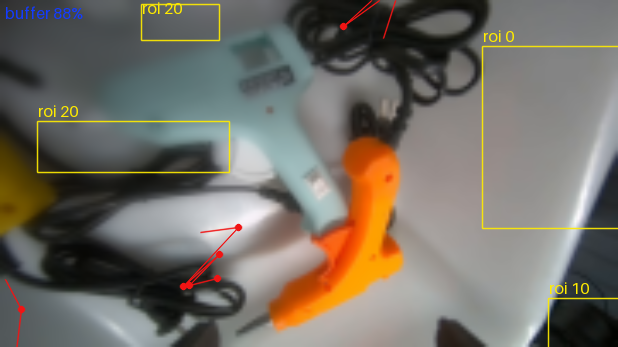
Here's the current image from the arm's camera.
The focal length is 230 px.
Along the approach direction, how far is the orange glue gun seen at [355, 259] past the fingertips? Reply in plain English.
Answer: It's 5.2 cm.
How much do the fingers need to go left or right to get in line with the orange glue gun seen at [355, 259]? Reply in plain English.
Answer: Best guess: 1.9 cm to the right.
